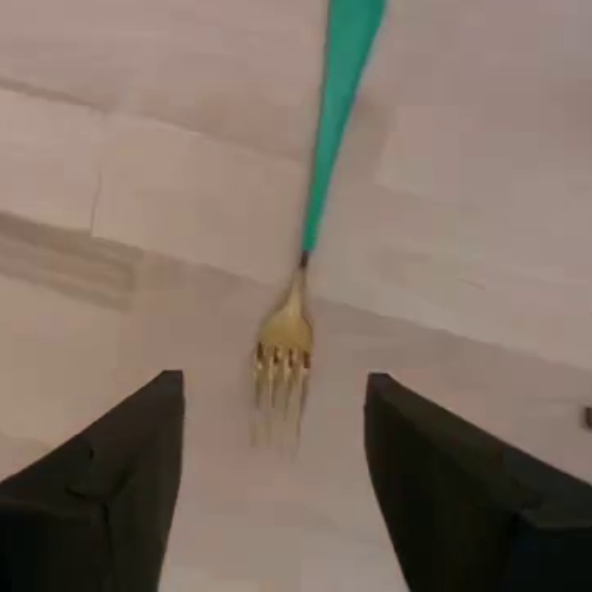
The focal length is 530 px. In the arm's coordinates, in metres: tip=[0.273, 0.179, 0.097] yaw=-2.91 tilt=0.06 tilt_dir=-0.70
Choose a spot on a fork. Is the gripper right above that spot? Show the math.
Fork: at (308, 247)
Spot straight below the gripper: (262, 264)
Offset right in the picture ≈ 0.018 m
Offset up in the picture ≈ 0.007 m
Picture right, in the arm's axes = (cos(yaw), sin(yaw)) = (cos(-2.91), sin(-2.91)) = (-0.973, -0.230)
Picture up, in the arm's axes = (-sin(yaw), cos(yaw)) = (0.230, -0.973)
Move = offset right * picture right + offset up * picture up = 0.018 * (-0.973, -0.230) + 0.007 * (0.230, -0.973) = (-0.016, -0.011) m
Goal = tip + move = (0.273, 0.179) + (-0.016, -0.011) = (0.257, 0.168) m
Length of the move = sqrt((-0.016)^2 + (-0.011)^2) = 0.019 m
Lined up (within 0.02 m)? 0.019 < 0.02, so yes
